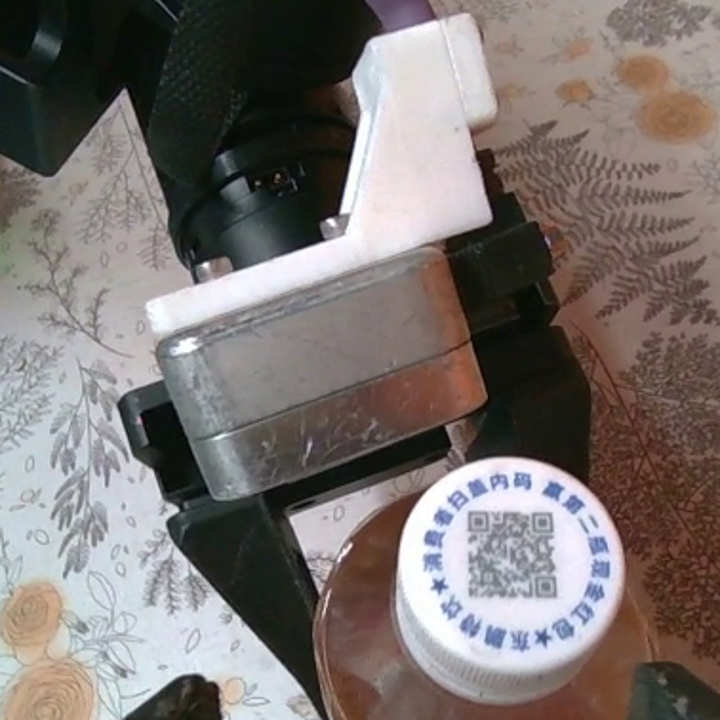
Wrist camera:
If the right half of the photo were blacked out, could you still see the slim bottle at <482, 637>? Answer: no
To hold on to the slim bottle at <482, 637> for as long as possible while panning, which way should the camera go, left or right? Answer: right
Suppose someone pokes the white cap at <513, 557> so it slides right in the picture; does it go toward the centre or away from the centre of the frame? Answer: away from the centre
